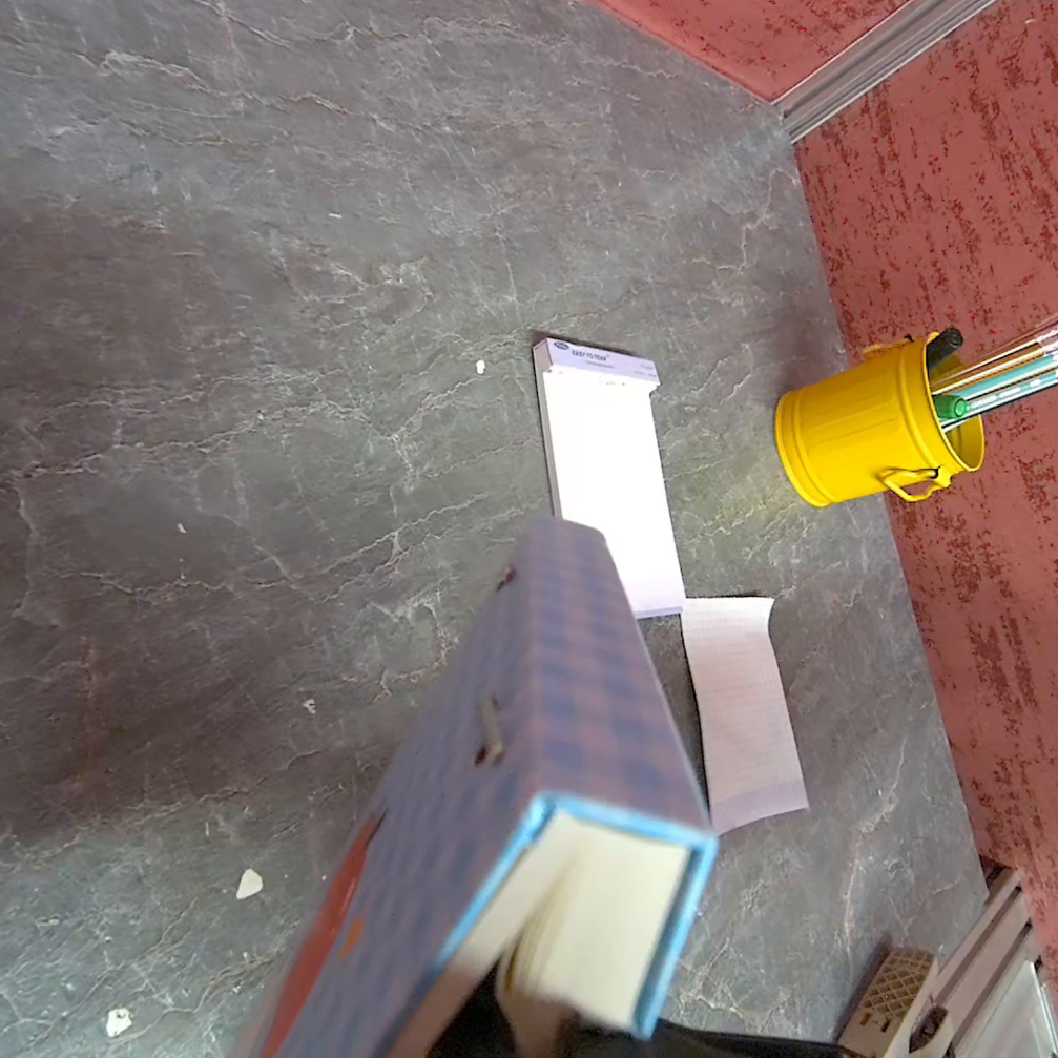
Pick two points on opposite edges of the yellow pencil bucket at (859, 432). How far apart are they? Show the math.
True size: about 11.2 cm
Opposite edges: (790, 479), (933, 404)
Size in pixels = sqrt((933 - 790)^2 + (479 - 404)^2) = 161 px
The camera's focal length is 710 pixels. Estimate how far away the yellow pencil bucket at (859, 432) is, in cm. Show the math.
Distance = focal length * true size / size in pixels = 710 * 11.2 / 161 = 49.4 cm
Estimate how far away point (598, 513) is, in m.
0.40
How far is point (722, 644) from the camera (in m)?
0.45
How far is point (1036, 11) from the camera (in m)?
0.61
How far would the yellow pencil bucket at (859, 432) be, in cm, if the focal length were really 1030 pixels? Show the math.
Distance = focal length * true size / size in pixels = 1030 * 11.2 / 161 = 71.7 cm
